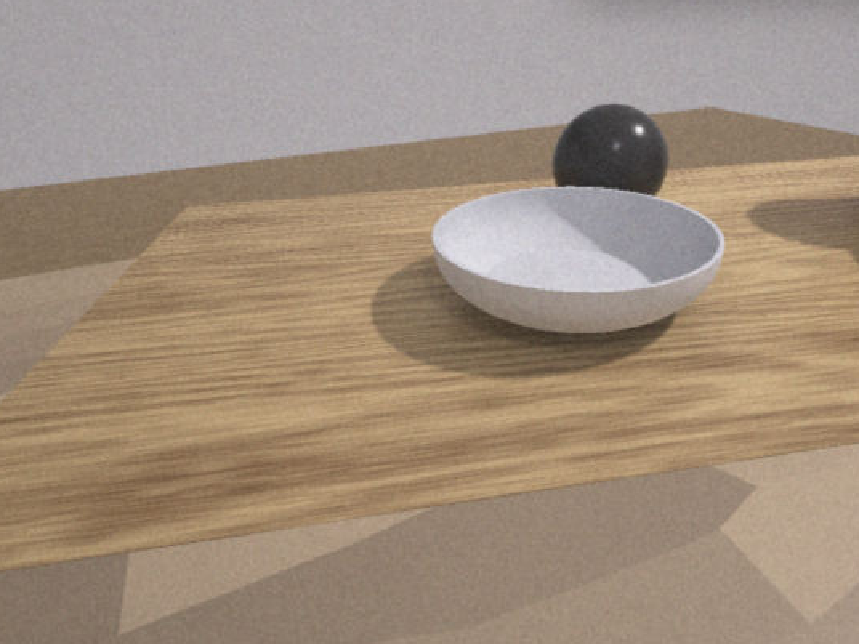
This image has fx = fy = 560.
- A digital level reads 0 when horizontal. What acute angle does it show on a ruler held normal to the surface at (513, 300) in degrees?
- 10°
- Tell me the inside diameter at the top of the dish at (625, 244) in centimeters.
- 13 centimeters
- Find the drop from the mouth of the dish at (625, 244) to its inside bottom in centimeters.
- 3 centimeters
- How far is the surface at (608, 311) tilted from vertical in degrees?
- 14°
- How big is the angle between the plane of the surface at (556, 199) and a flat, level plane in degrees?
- 82°
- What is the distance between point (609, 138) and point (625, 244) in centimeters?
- 6 centimeters
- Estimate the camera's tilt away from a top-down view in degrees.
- 60°
